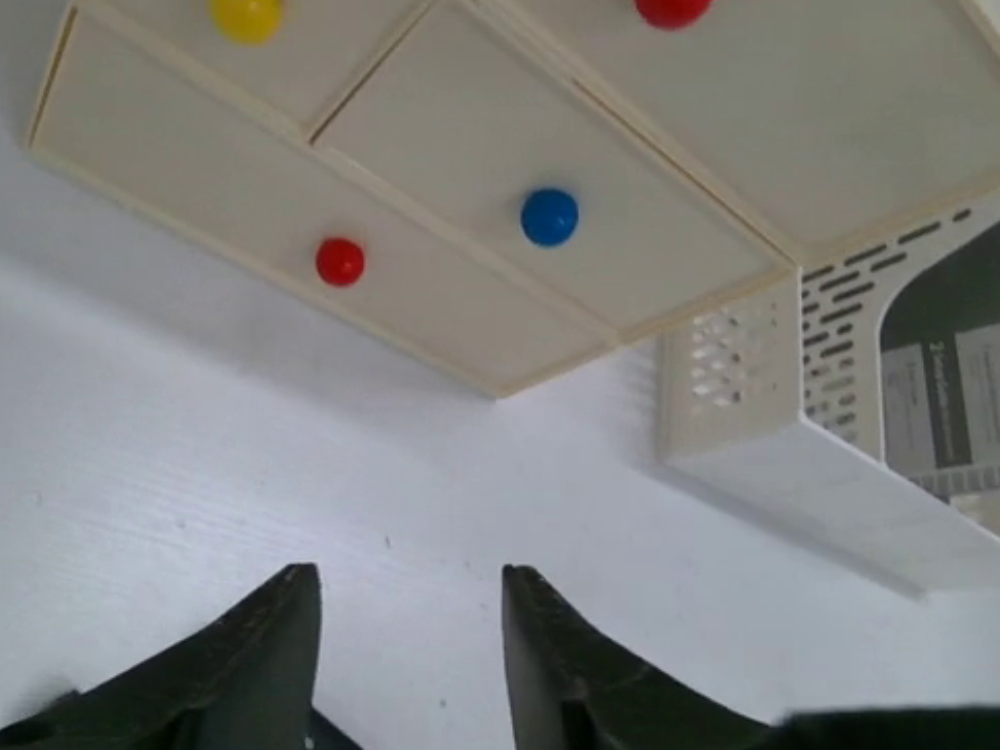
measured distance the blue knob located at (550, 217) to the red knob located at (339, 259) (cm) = 9
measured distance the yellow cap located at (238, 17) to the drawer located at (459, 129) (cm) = 7
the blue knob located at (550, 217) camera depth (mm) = 262
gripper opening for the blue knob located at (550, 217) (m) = 0.02
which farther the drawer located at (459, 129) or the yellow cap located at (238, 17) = drawer
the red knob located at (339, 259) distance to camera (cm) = 31
